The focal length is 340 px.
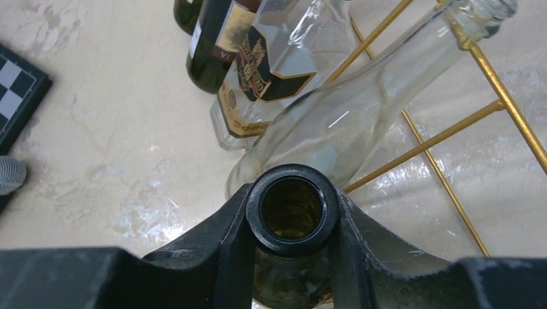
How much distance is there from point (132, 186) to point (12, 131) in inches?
8.63

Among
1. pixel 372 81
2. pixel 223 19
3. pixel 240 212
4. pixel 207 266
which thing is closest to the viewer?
pixel 207 266

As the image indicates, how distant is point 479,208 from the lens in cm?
34.7

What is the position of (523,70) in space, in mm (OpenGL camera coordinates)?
(279, 94, -358)

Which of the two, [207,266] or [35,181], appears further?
[35,181]

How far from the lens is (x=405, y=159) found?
0.230 metres

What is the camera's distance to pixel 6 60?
55.1 centimetres

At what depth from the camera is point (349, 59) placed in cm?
25.4

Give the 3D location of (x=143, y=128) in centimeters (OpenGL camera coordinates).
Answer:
(-17.9, 3.6, -48.3)

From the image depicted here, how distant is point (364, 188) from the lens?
38.4 cm

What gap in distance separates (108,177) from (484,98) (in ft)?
1.603

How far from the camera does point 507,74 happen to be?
0.362 metres

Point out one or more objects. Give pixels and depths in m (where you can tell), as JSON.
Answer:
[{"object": "clear bottle", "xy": [349, 115]}, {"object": "wine rack", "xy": [537, 147], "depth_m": 0.162}]

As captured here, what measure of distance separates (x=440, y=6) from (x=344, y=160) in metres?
0.117

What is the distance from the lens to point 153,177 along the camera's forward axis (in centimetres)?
46.4

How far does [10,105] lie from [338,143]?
0.532m

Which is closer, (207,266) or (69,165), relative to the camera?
(207,266)

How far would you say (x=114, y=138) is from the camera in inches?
19.42
